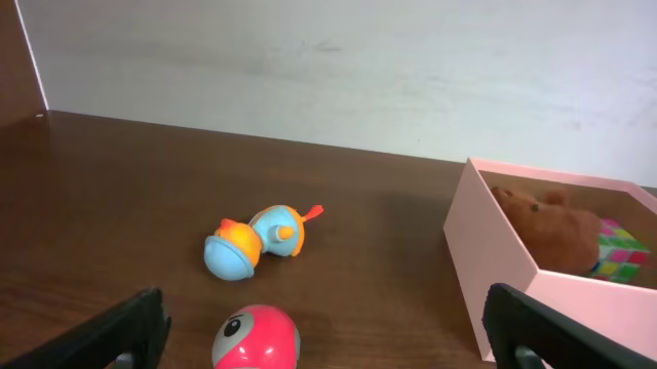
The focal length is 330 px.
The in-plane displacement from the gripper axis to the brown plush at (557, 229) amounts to 22.5 centimeters to the right and 10.9 centimeters down.
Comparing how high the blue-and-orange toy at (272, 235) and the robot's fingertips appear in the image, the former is higher.
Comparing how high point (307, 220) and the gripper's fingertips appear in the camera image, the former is higher.
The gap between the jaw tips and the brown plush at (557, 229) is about 32.2 centimeters.
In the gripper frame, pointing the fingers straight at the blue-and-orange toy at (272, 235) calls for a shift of 5.6 centimeters to the left and 11.7 centimeters down.
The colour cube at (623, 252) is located 39.4 centimeters from the end effector's fingertips.
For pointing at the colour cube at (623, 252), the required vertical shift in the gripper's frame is down.
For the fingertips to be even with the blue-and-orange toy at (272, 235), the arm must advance 20.4 centimeters.
